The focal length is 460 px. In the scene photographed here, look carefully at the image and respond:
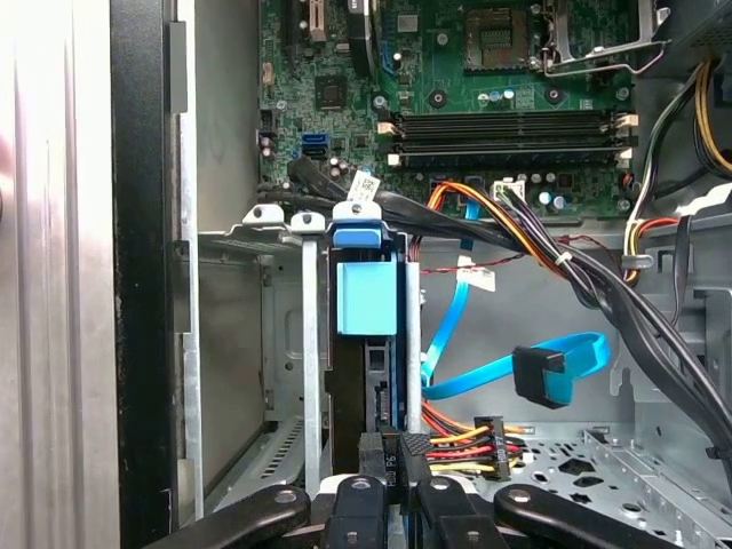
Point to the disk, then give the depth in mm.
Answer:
(366,299), 163 mm

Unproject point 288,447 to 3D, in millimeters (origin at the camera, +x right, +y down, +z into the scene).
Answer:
(-42, 94, 254)

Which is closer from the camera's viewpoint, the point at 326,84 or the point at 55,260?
the point at 326,84

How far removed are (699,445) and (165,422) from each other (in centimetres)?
26.5

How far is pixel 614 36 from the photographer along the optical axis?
0.949 feet

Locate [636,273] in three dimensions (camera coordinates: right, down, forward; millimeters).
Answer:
(161, -3, 265)

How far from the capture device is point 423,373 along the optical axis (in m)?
0.238

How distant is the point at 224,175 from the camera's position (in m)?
0.248

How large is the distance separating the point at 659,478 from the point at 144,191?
0.964 ft

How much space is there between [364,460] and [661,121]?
0.282 m

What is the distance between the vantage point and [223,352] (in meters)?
0.244

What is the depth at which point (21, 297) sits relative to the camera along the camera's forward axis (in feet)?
1.122

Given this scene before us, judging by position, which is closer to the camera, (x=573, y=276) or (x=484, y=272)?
(x=573, y=276)

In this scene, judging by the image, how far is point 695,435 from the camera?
24.3 cm

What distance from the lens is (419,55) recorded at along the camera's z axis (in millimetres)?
300

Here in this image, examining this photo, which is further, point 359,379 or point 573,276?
point 573,276

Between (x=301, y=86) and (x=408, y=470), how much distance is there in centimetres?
26.1

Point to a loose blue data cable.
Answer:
(538,373)

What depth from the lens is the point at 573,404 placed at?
1.032ft
